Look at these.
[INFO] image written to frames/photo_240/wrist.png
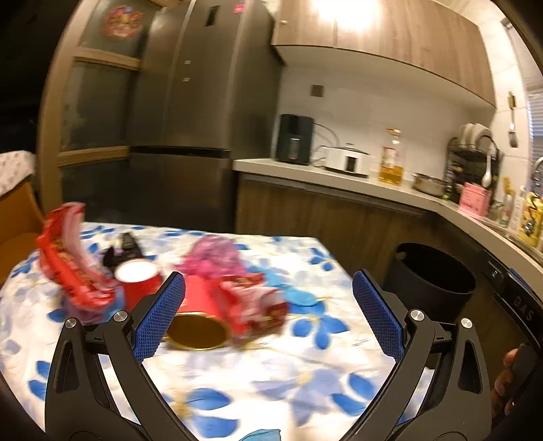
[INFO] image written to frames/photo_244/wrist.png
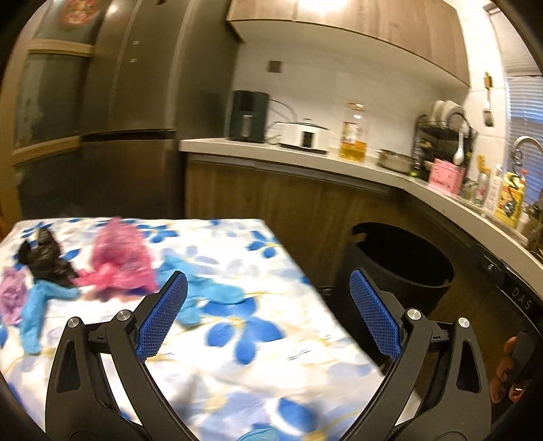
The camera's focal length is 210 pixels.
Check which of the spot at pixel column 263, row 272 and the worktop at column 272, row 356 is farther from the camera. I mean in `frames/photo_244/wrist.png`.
the spot at pixel column 263, row 272

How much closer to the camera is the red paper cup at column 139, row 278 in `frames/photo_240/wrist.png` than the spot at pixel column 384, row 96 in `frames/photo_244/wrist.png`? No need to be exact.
90 centimetres

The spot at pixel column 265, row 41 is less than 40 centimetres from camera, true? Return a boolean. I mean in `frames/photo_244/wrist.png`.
false

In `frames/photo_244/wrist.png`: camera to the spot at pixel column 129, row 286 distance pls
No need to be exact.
approximately 20 centimetres

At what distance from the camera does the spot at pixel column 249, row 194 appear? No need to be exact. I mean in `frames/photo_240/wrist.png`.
approximately 100 centimetres

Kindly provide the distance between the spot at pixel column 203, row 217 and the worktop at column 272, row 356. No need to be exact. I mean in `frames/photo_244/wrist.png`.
approximately 85 centimetres

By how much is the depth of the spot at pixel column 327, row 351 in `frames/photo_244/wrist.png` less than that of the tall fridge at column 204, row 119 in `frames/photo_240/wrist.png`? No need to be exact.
62 centimetres

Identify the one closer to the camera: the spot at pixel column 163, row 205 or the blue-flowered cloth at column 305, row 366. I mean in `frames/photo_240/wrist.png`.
the blue-flowered cloth at column 305, row 366

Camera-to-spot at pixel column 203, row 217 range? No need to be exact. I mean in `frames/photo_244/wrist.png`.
approximately 96 centimetres

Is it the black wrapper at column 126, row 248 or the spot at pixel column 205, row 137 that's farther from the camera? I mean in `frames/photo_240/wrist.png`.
the spot at pixel column 205, row 137

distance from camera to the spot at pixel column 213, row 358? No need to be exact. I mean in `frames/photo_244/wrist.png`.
approximately 17 centimetres

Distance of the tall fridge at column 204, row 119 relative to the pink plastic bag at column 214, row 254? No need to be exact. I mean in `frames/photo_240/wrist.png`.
approximately 74 centimetres

